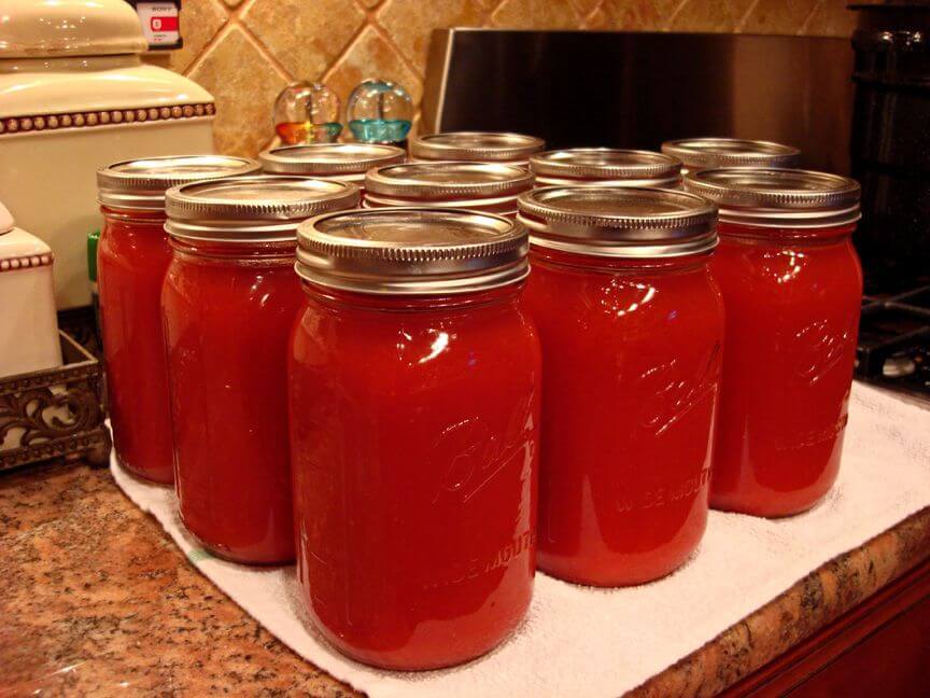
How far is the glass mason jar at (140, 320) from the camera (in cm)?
67.0
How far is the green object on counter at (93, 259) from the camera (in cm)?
78.0
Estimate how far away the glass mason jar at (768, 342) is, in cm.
62.8
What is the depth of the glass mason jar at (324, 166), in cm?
71.8
